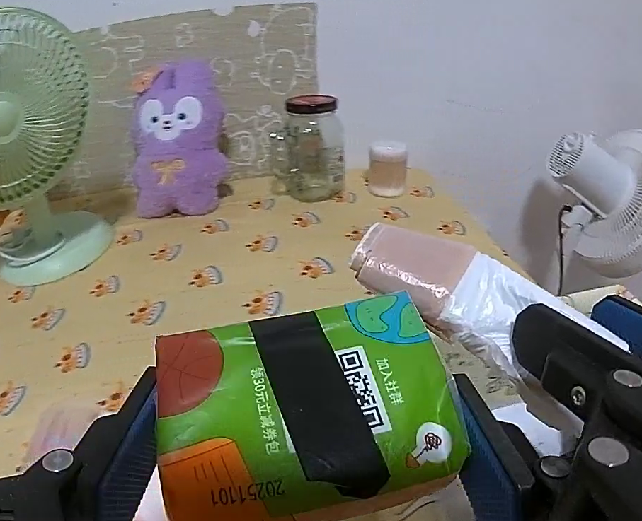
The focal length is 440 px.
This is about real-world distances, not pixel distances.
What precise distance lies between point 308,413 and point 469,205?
789 mm

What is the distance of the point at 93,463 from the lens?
0.07 metres

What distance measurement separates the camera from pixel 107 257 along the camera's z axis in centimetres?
49.6

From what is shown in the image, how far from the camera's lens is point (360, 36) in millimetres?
616

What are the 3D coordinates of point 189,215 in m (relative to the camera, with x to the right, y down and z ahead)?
(-0.183, -0.063, 0.586)

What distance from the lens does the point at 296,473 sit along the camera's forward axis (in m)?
0.08

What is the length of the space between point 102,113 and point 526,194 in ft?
2.65

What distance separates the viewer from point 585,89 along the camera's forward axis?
72.7cm

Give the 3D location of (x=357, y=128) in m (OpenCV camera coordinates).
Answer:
(0.060, -0.217, 0.695)

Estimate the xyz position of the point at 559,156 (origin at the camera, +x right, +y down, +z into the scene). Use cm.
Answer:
(41.2, -17.8, 65.8)

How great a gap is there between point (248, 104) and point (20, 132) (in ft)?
1.21

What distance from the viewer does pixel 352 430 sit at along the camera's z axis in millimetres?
92

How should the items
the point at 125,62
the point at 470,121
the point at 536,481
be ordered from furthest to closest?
the point at 470,121
the point at 125,62
the point at 536,481

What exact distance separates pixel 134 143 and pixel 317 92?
29.0cm

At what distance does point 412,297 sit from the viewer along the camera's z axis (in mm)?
129

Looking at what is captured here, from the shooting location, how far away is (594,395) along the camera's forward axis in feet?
0.24

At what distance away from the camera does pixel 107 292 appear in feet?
1.42

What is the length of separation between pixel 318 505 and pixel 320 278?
14.52 inches

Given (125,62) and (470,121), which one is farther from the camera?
(470,121)

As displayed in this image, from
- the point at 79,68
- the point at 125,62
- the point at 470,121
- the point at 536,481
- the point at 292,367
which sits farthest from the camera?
the point at 470,121

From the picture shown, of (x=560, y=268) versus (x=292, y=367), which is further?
(x=560, y=268)

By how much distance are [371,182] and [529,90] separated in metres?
0.39

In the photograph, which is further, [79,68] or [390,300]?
[79,68]
